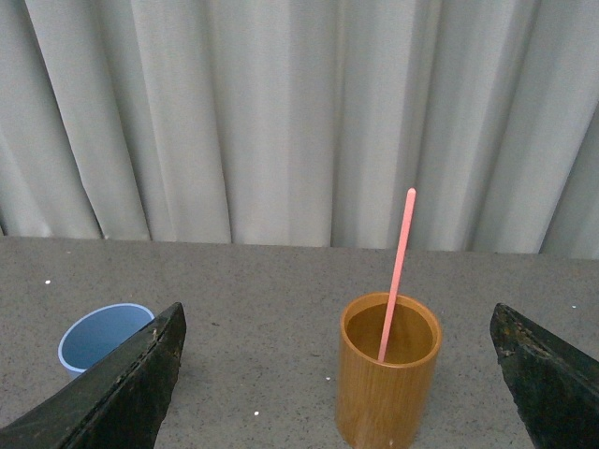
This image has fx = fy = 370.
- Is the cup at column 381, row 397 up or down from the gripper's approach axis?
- Down
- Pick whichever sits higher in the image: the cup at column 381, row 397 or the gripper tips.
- The gripper tips
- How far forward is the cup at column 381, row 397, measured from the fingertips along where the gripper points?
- Roughly 10.9 cm
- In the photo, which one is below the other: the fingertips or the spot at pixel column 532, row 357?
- The spot at pixel column 532, row 357
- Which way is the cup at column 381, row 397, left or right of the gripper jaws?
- Right
